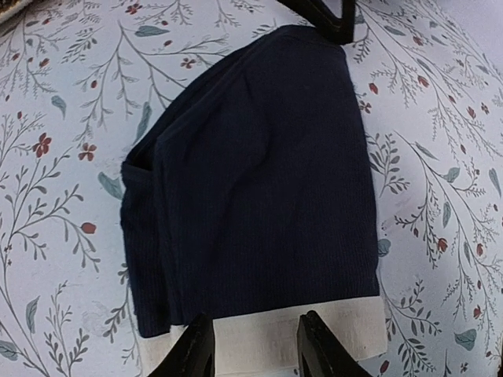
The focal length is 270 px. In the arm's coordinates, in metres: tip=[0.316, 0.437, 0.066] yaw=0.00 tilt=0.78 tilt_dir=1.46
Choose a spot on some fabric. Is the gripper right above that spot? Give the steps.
Fabric: pixel (250, 172)
Going straight down, the gripper lands at: (247, 310)
Gap right in the picture ≈ 0.003 m
Gap up in the picture ≈ 0.078 m
Picture right, in the arm's axes = (cos(yaw), sin(yaw)) = (cos(0.00), sin(0.00)) = (1.000, 0.000)
Picture up, in the arm's axes = (-sin(yaw), cos(yaw)) = (0.000, 1.000)
Move = gap right * picture right + gap up * picture up = 0.003 * (1.000, 0.000) + 0.078 * (0.000, 1.000) = (0.003, 0.078) m
Goal = tip + move = (0.316, 0.437) + (0.003, 0.078) = (0.319, 0.515) m
Length of the move = sqrt(0.003^2 + 0.078^2) = 0.078 m
Lined up (within 0.02 m)? 0.078 >= 0.02, so no
